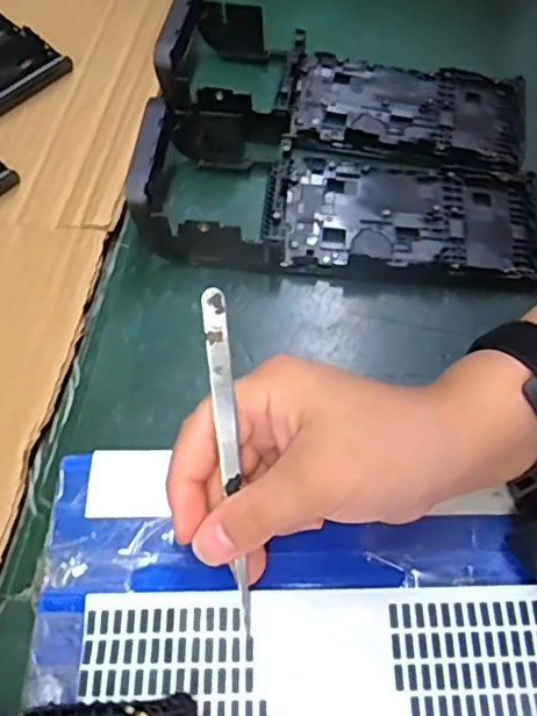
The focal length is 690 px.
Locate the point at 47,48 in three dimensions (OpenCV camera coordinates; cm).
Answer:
(-14.0, -19.5, 43.5)

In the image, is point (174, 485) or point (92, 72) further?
point (92, 72)

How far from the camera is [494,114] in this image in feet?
1.38

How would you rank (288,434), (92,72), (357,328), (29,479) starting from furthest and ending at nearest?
(92,72) → (357,328) → (29,479) → (288,434)

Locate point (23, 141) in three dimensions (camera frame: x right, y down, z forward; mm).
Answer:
(-143, -127, 406)

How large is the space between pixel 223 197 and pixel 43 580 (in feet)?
0.73

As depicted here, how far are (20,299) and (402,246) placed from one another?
0.658 feet

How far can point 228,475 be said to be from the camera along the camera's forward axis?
258 millimetres

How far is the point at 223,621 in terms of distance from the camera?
275mm

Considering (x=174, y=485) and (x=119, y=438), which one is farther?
(x=119, y=438)

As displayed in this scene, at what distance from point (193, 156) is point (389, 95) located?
13.1 cm

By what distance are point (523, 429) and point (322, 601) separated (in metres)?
0.10

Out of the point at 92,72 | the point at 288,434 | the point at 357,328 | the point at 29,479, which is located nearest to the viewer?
the point at 288,434

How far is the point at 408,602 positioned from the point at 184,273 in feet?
0.64

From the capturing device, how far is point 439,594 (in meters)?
0.28

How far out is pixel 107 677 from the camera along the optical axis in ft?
0.87

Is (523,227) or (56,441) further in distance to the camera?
(523,227)

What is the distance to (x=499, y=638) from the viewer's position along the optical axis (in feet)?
0.89

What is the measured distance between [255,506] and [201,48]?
0.34 metres

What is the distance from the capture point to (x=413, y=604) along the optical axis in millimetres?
276

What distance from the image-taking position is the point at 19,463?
0.31 meters

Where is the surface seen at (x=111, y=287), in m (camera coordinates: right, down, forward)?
(-0.083, -0.037, 0.365)

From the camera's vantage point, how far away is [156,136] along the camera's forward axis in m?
0.35
